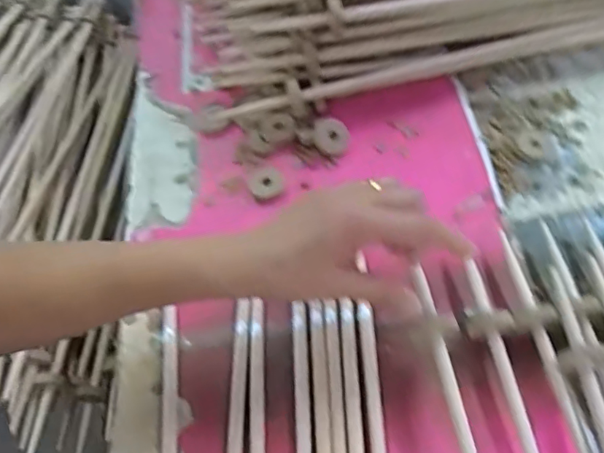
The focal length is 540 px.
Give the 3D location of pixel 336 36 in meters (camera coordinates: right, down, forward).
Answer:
(0.035, -0.187, 0.537)

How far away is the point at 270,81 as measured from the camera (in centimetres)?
55.9

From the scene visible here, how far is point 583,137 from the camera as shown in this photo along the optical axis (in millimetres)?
523

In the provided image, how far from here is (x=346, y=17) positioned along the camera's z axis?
0.517 metres

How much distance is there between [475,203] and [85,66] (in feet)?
2.196

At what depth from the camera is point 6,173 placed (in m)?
0.717

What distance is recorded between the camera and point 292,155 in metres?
0.539

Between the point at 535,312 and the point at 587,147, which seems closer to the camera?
the point at 535,312

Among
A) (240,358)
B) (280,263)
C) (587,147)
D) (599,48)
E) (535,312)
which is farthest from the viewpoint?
(599,48)

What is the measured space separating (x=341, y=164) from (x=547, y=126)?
0.701ft

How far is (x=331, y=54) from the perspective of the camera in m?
0.549

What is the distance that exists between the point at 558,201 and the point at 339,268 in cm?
26.4

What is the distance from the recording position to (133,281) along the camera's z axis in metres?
0.345

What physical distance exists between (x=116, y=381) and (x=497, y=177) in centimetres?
38.3

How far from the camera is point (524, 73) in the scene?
57.9 cm

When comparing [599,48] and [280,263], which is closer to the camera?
[280,263]

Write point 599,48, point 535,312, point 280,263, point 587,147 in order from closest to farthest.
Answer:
point 280,263 → point 535,312 → point 587,147 → point 599,48

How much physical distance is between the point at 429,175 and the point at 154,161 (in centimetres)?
28.0

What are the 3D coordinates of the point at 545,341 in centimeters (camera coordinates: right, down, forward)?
(18.1, 8.6, 38.8)

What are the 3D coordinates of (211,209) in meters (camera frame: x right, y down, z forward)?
(-0.085, -0.016, 0.519)

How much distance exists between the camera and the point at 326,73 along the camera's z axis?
1.826 feet

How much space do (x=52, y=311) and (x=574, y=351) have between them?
350 millimetres

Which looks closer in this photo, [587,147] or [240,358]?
[240,358]
